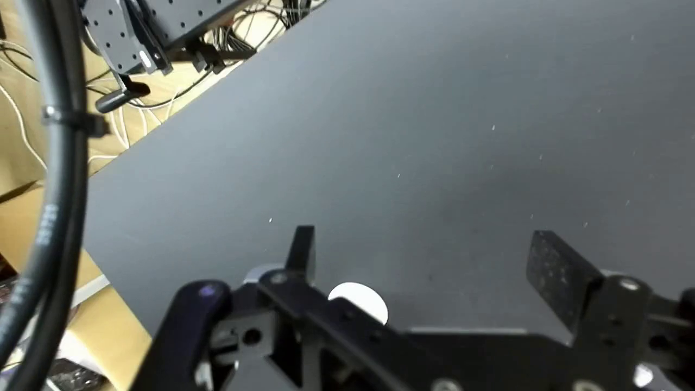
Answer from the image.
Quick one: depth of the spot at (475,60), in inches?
about 16.7 in
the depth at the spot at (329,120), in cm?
about 49.4 cm
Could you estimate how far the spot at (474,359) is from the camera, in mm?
about 87 mm
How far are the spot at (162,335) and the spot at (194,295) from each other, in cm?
about 1.5 cm
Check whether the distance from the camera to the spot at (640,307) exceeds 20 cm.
no
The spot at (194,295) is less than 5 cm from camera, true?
no
